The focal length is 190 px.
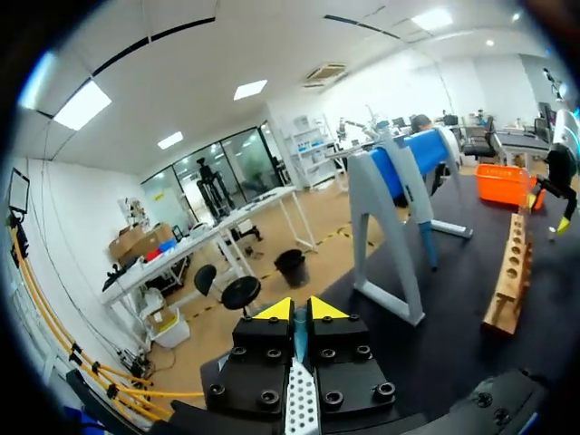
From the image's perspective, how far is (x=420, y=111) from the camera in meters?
3.773

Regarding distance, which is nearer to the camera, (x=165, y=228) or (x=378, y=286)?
(x=378, y=286)

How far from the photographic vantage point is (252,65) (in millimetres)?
2068

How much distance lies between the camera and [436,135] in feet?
0.970

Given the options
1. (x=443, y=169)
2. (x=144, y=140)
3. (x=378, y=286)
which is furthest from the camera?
(x=144, y=140)

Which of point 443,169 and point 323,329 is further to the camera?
point 443,169

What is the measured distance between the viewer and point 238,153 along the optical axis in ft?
17.301

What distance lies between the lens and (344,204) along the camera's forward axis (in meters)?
3.027

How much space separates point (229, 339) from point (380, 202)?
1.590 metres

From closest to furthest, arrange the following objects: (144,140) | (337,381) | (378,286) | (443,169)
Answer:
(337,381) < (378,286) < (443,169) < (144,140)

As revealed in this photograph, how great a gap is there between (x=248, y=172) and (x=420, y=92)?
554.4cm

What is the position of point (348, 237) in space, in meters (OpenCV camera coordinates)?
(0.542, 0.122, 2.095)

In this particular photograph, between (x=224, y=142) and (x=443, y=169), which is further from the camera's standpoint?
(x=224, y=142)

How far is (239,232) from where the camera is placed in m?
3.005

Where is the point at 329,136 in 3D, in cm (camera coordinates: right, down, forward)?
(79.8, -242.9, 472.3)

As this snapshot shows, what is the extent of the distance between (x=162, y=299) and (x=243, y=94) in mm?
3793

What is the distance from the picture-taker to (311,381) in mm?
182

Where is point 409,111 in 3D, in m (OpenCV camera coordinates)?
(3.111, -3.272, 4.098)

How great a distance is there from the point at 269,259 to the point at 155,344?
5.901ft

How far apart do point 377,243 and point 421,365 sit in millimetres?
1703

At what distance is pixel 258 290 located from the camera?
4.107 feet

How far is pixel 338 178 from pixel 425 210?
11.586 ft

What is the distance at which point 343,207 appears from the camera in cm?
294.5
